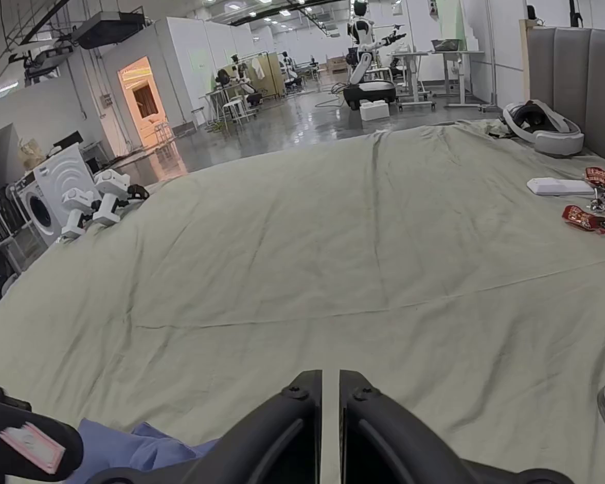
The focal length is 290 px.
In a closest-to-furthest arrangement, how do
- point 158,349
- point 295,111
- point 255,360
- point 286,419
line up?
point 286,419, point 255,360, point 158,349, point 295,111

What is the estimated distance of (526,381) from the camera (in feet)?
0.66

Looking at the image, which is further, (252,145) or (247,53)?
(247,53)

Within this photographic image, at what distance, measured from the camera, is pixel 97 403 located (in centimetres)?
29.3

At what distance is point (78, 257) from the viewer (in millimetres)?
739

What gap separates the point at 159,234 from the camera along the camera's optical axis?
677 millimetres

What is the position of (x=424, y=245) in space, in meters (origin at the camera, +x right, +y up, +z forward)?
(0.179, -0.004, 0.404)

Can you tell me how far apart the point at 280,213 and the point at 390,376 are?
1.345 ft

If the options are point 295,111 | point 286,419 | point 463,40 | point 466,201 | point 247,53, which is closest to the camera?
point 286,419

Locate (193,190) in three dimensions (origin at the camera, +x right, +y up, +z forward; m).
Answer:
(-0.352, 0.166, 0.896)

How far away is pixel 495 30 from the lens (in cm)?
211.5

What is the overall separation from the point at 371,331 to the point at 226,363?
0.17 meters

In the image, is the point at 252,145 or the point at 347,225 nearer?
the point at 347,225

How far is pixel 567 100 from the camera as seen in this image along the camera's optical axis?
0.55 m

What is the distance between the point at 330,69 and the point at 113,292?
22.336 ft

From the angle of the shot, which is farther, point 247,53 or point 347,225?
point 247,53

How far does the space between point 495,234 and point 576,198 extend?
0.23 metres

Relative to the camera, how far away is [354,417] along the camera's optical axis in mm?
71

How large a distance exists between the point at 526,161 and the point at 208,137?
5.48 m

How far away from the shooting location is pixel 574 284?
0.856ft

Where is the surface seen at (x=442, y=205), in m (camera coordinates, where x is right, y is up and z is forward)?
(0.246, 0.067, 0.478)

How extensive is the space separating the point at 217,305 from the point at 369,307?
0.21m

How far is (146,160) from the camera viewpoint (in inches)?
214.11
